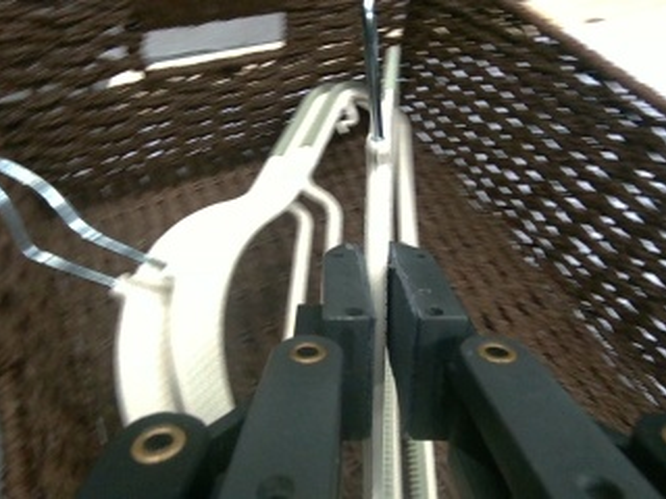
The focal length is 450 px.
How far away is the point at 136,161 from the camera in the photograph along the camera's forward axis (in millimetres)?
272

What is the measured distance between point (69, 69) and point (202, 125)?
0.077m

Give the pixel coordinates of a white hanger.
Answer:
[379,208]

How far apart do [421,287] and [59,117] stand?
0.748ft

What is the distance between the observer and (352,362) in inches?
3.14

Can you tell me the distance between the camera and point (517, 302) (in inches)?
10.14

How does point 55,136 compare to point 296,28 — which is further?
point 296,28

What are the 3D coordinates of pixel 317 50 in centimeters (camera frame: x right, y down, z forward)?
(-1.0, -12.5, 28.3)

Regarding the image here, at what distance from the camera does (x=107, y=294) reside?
23.4cm

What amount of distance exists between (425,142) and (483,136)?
0.059 m

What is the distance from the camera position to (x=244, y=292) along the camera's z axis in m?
0.246

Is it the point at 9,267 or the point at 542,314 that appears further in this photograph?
the point at 542,314

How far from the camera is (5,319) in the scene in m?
0.153

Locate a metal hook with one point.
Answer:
[371,63]

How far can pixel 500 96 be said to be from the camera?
0.255m

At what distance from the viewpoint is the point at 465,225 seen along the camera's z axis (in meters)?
0.289

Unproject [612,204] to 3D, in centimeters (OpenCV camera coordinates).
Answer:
(13.4, -2.1, 21.4)

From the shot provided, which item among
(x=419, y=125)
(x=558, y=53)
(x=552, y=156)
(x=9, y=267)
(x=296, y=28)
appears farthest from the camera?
(x=419, y=125)

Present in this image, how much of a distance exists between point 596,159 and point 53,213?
11.55 inches
